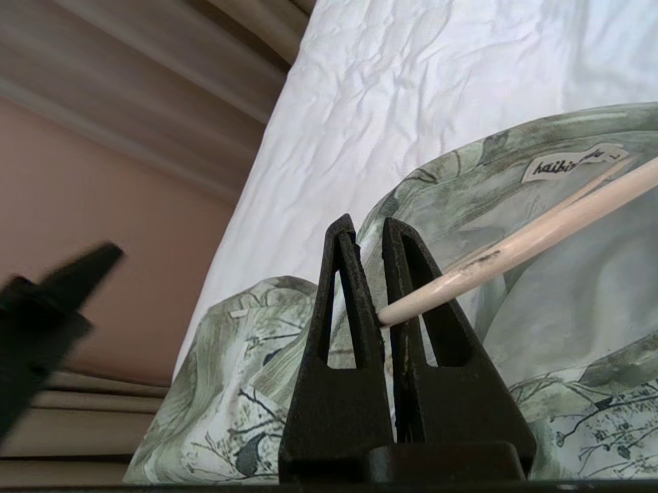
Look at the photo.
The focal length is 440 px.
Q: Is the point at (31, 53) nearer to the camera than the point at (110, 349), or the other way round?
A: point at (31, 53)
Q: I'm checking: the point at (444, 107) further than 3.4ft from the camera?
A: No.
Q: Which is farther away in this picture, the point at (197, 214) or the point at (64, 149)?
A: point at (197, 214)
Q: What's the distance to the point at (121, 415) from the camera position? (in feet) Leave out the unit.
A: 4.4
